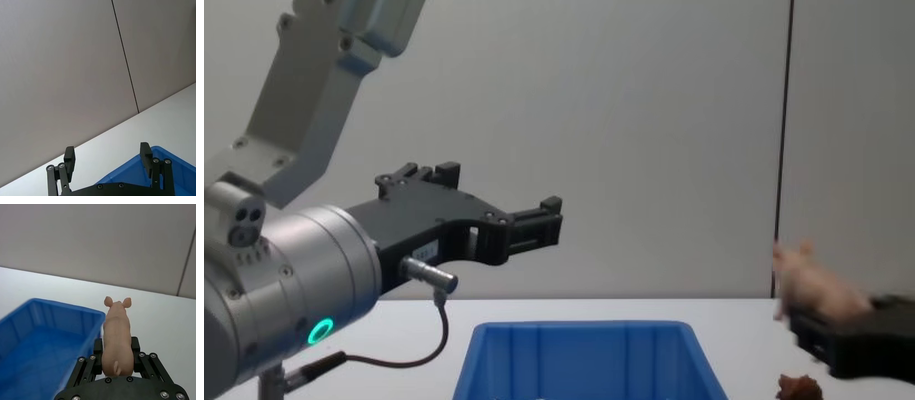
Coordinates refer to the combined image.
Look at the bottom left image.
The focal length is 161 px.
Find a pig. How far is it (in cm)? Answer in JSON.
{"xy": [116, 331], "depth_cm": 14.8}
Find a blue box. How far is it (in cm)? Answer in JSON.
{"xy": [43, 311], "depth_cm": 36.0}
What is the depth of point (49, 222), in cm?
53.3
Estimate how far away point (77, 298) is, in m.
0.50
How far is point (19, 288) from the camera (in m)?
0.54
